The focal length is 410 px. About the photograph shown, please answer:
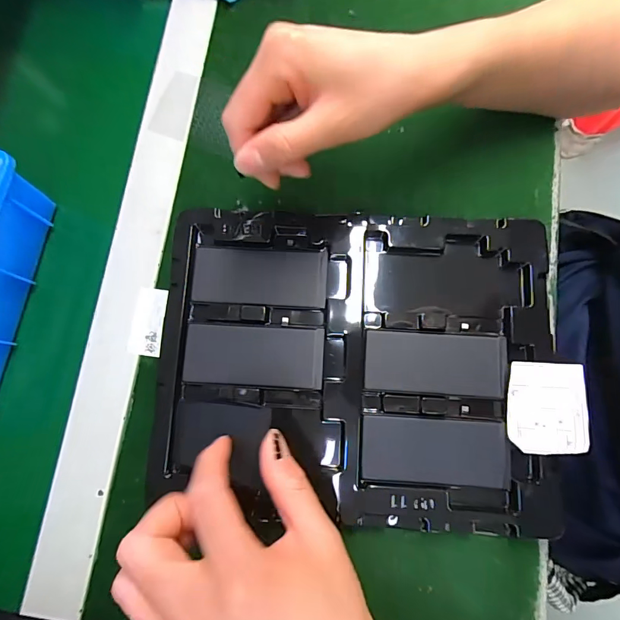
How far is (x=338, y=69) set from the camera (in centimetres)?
20.5

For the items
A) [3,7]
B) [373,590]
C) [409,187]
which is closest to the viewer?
[373,590]

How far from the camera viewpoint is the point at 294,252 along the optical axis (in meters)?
0.307

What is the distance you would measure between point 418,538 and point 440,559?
1.9 cm

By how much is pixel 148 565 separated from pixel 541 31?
0.367 meters

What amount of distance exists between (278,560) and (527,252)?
10.20 inches

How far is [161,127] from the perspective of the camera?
13.06 inches

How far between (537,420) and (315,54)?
0.861 feet

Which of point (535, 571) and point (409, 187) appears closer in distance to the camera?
point (535, 571)

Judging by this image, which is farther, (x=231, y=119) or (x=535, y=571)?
(x=535, y=571)

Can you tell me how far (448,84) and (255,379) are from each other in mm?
221

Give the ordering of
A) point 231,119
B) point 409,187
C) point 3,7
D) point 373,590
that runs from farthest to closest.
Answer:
point 3,7
point 409,187
point 373,590
point 231,119

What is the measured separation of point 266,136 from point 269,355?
149 mm

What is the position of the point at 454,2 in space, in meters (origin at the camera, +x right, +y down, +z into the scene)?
(0.129, -0.276, 0.366)

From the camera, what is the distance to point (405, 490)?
26.9 cm

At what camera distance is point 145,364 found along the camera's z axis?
29.9 cm

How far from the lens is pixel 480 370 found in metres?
0.289

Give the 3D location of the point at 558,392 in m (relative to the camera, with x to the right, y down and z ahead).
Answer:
(0.169, 0.056, 0.276)

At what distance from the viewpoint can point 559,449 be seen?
0.267m

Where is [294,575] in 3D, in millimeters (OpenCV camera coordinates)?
(-7, 120, 184)

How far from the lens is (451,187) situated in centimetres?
33.0

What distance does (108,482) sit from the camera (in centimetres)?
28.3

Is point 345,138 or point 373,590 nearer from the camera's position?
point 345,138
